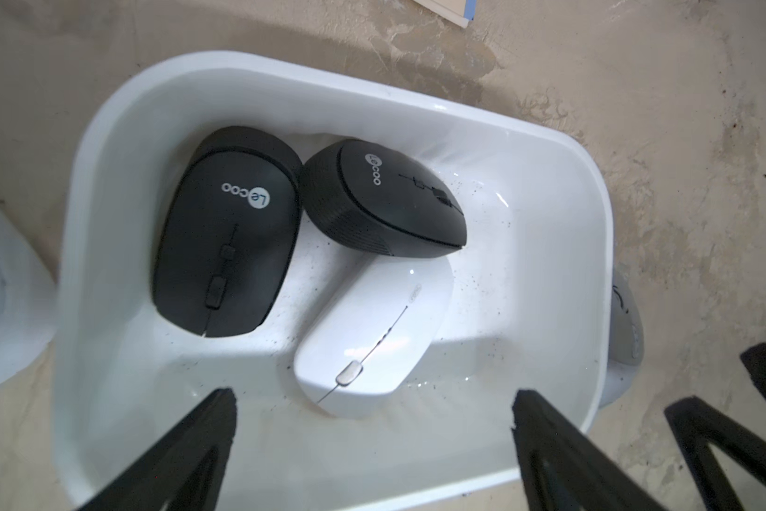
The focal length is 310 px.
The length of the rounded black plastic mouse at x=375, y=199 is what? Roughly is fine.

91 mm

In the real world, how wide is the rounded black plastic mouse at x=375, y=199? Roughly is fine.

55 mm

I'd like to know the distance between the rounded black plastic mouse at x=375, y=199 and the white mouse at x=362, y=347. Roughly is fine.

71 mm

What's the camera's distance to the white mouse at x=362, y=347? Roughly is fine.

161 mm

